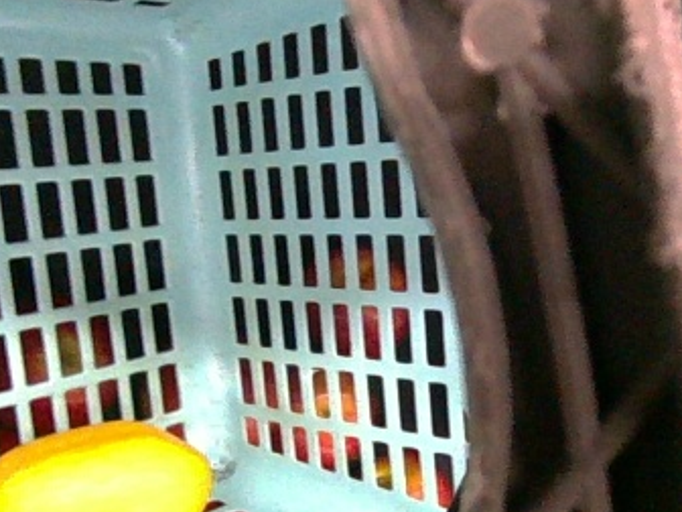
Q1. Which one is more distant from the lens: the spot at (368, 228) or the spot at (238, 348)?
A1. From the camera's viewpoint, the farther of the spot at (368, 228) and the spot at (238, 348) is the spot at (238, 348).

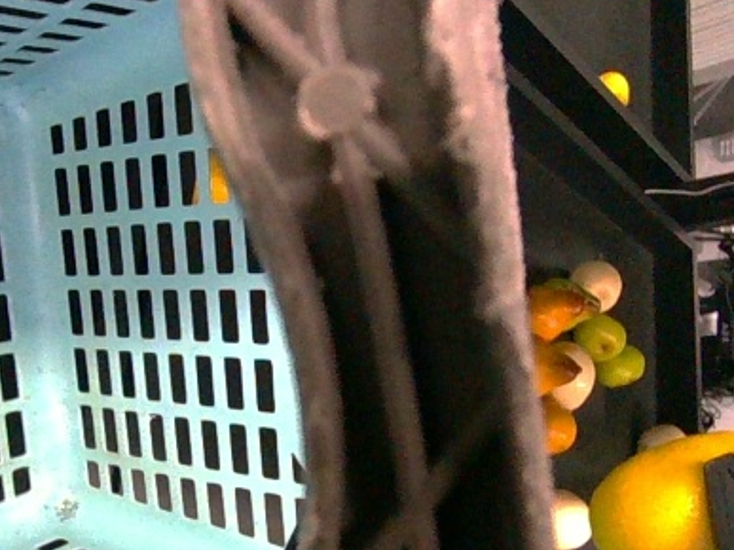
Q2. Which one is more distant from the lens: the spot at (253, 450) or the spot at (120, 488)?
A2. From the camera's viewpoint, the farther of the spot at (253, 450) and the spot at (120, 488) is the spot at (120, 488).

